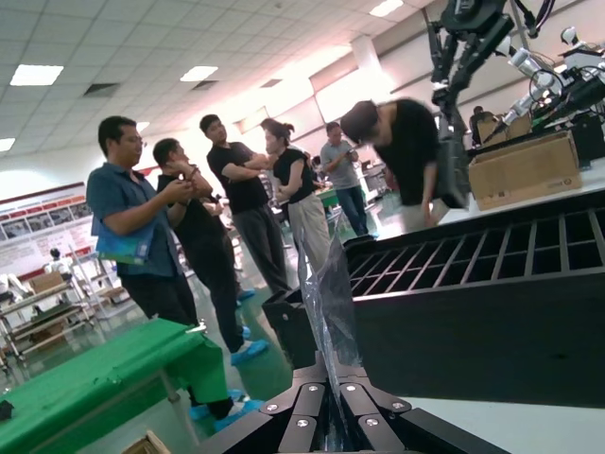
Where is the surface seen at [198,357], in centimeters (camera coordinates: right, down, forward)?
(-32.7, 42.2, 117.6)

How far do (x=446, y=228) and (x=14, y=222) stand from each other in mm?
7654

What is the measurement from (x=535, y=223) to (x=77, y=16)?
5252mm

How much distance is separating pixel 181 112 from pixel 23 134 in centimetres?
293.4

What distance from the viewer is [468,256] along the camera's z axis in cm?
63.9

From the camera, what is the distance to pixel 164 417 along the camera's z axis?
6.970 ft

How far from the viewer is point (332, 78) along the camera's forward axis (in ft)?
26.01

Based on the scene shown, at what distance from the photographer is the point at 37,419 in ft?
3.07

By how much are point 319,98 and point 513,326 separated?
317.66 inches

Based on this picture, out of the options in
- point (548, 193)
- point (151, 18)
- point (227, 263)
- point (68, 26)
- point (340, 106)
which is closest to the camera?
point (548, 193)

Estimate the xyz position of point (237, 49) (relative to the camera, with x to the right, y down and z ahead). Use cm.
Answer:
(-109.4, -304.6, 640.3)

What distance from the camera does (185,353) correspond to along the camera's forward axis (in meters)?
1.14

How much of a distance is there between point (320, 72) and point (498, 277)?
8.20 meters

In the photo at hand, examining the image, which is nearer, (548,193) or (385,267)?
(385,267)

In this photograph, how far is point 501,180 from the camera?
4.082 ft

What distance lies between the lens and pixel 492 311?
0.41 m

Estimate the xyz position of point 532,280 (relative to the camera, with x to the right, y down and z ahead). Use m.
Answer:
(0.239, 0.057, 0.378)

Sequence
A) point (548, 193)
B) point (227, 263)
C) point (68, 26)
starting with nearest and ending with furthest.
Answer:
point (548, 193) → point (227, 263) → point (68, 26)

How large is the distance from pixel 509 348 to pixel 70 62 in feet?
20.16

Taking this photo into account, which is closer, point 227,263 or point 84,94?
point 227,263

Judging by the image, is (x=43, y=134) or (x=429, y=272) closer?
(x=429, y=272)

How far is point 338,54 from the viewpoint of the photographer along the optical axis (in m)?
7.93

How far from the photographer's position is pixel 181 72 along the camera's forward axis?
252.99 inches
